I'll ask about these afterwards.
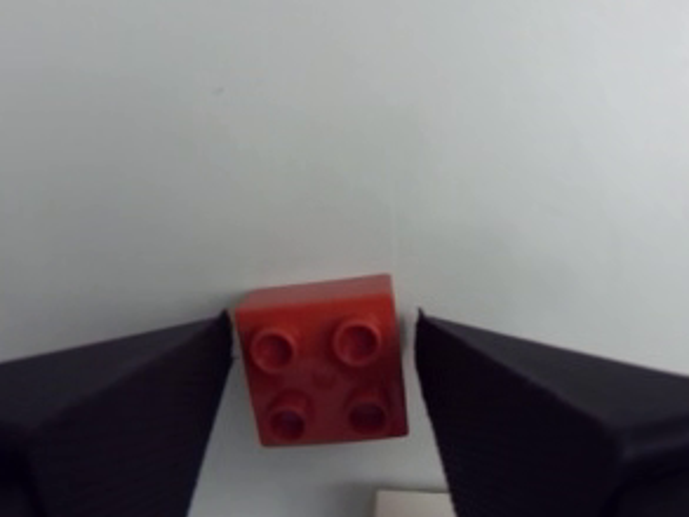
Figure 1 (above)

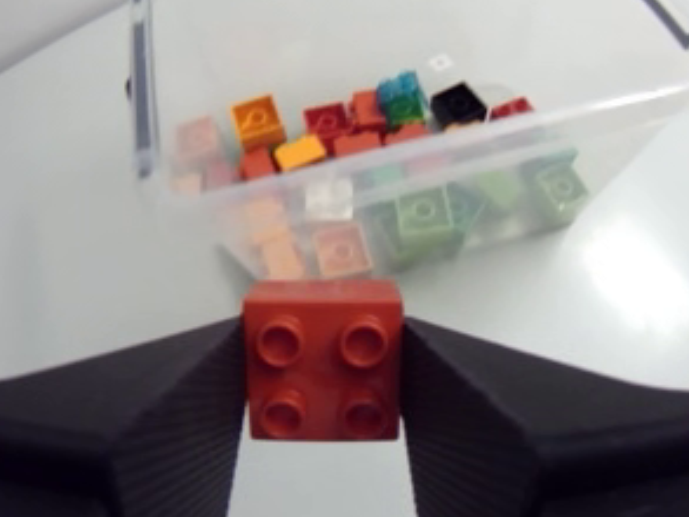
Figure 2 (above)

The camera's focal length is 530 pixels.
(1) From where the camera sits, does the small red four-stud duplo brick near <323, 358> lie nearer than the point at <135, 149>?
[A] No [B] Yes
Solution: B
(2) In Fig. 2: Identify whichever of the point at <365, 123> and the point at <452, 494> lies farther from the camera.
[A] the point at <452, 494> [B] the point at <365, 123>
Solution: B
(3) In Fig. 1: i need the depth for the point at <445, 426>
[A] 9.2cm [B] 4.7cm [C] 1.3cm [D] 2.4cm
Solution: A
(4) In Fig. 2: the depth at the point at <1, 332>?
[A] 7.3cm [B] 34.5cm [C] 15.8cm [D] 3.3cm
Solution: B
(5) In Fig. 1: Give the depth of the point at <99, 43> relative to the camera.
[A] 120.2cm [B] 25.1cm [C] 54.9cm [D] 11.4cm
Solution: D
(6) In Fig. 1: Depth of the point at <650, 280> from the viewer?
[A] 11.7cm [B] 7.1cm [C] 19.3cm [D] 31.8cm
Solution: A
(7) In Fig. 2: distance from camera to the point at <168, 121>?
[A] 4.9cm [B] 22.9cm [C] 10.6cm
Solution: B
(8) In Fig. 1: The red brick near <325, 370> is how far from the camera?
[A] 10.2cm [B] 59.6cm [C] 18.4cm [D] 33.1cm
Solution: A
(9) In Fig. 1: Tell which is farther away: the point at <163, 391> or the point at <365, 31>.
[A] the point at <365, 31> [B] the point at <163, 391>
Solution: A
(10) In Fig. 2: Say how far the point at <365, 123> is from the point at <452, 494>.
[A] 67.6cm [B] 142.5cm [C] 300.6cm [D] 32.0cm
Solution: D
